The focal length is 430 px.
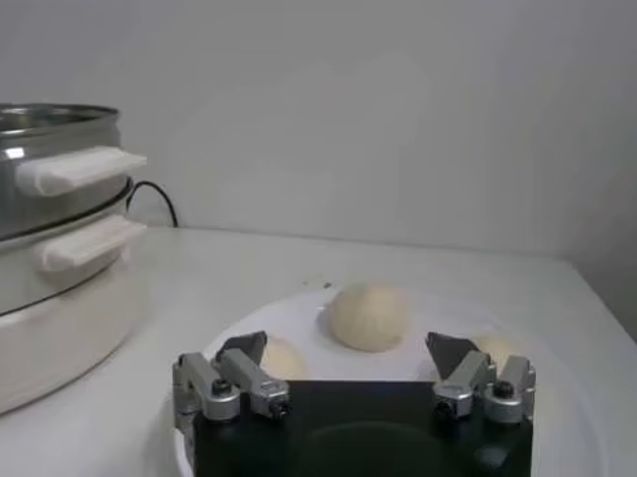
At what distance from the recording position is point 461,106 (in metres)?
0.58

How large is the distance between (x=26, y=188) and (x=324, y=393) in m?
0.26

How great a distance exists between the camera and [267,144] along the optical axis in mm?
652

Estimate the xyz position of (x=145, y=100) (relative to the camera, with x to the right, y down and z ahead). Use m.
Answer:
(-0.270, -0.216, 0.670)

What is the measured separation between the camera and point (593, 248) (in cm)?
62.8

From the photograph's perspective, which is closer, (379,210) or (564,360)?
(564,360)

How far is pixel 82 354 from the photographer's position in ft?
1.26

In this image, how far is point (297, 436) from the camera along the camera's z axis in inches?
5.27

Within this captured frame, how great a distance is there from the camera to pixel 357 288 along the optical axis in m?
0.44

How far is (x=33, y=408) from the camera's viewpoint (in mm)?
357

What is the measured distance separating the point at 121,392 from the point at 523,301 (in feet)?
1.53

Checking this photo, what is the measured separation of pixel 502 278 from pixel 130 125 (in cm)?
61.9

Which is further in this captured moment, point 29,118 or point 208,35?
point 208,35

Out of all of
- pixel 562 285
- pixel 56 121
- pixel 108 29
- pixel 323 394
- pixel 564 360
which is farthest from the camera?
pixel 108 29

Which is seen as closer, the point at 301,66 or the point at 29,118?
the point at 29,118

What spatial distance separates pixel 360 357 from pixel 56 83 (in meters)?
0.66

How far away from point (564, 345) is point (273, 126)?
478 mm

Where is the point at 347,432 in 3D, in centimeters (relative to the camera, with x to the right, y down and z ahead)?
(0.9, 6.2, 13.5)

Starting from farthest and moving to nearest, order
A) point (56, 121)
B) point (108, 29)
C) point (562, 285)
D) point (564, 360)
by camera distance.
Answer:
1. point (108, 29)
2. point (562, 285)
3. point (56, 121)
4. point (564, 360)

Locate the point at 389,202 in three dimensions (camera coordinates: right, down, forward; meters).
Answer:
(0.110, -0.055, 0.654)

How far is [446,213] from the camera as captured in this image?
644 millimetres

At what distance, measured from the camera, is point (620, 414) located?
35.9 cm

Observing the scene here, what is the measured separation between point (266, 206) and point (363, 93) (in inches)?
9.16
